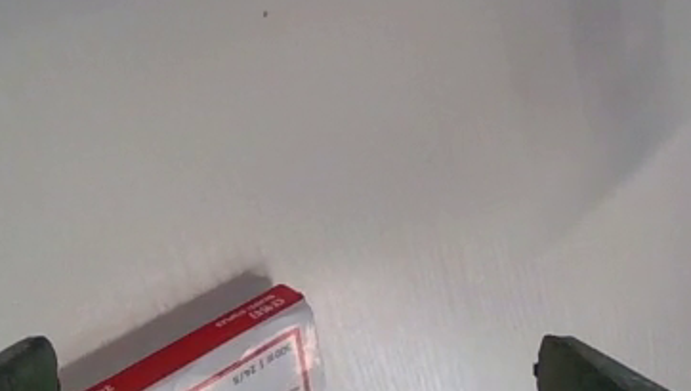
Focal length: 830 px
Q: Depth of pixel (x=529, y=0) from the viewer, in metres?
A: 0.288
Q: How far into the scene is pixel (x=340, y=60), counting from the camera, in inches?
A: 9.0
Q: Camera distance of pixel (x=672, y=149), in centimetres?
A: 38.8
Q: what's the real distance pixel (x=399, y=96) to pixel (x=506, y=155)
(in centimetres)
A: 6.2
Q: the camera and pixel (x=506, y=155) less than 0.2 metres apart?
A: no
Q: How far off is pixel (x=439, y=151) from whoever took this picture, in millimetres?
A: 265
